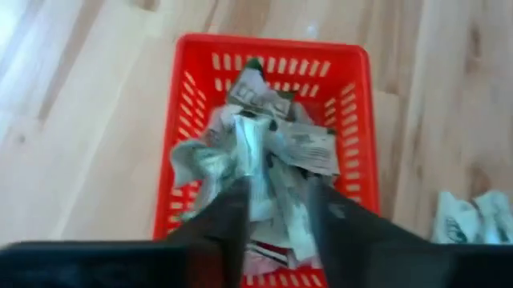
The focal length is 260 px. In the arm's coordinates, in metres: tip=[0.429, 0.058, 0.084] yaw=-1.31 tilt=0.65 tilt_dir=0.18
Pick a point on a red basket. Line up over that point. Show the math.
Red basket: pixel (268, 152)
Spot straight below the gripper: (272, 200)
Offset right in the image ≈ -0.002 m
Offset up in the image ≈ 0.027 m
Image right, in the arm's axes = (cos(yaw), sin(yaw)) = (cos(-1.31), sin(-1.31)) = (0.258, -0.966)
Image up, in the arm's axes = (-sin(yaw), cos(yaw)) = (0.966, 0.258)
Move = offset right * image right + offset up * image up = -0.002 * (0.258, -0.966) + 0.027 * (0.966, 0.258) = (0.026, 0.009) m
Goal = tip + move = (0.429, 0.058) + (0.026, 0.009) = (0.455, 0.067) m
Distance to move = sqrt(0.026^2 + 0.009^2) = 0.028 m
Already lined up (within 0.02 m)? 0.028 >= 0.02, so no
